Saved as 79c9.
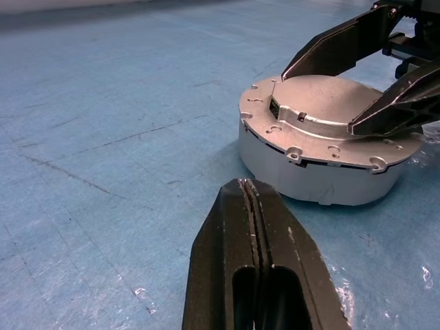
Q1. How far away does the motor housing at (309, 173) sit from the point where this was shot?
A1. 12.4 centimetres

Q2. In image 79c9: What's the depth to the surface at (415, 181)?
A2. 15.9 centimetres

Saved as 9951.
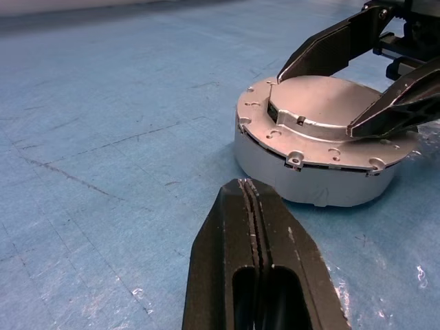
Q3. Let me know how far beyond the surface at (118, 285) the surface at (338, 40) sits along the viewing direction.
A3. 5.4 centimetres

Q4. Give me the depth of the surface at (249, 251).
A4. 6.2 centimetres

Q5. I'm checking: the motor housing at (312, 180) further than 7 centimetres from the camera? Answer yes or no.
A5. yes

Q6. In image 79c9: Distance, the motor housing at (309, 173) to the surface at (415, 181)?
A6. 8.3 centimetres

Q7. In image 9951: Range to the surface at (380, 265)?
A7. 11.8 centimetres

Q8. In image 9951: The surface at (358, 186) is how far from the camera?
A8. 12.6 centimetres

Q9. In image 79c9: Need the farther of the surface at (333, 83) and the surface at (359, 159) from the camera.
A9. the surface at (333, 83)

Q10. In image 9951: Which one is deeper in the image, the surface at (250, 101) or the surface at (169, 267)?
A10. the surface at (250, 101)

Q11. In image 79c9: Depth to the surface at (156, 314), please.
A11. 9.9 centimetres

